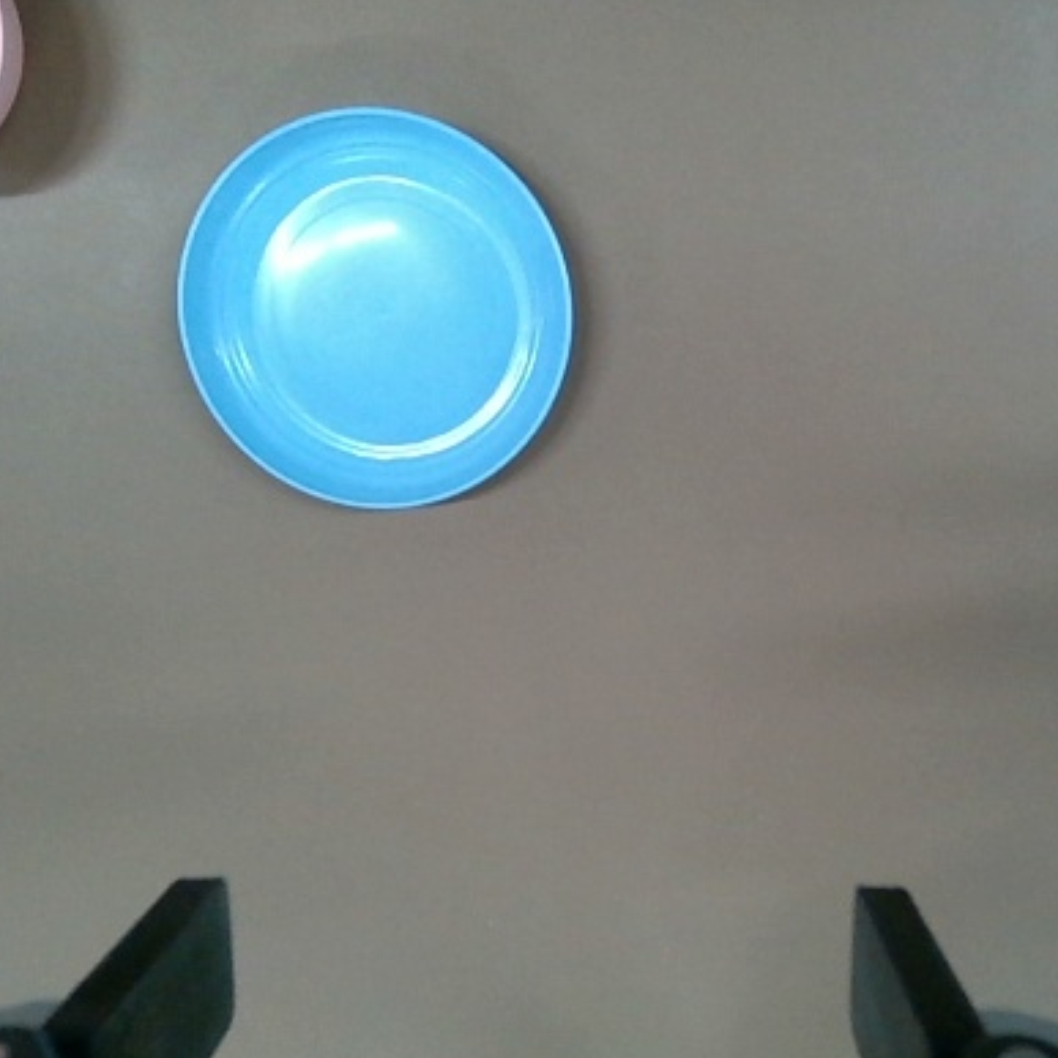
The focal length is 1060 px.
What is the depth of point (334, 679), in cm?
60.1
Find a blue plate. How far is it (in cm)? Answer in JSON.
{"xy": [375, 291], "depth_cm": 54.8}
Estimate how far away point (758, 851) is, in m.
0.624
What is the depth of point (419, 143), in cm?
52.6
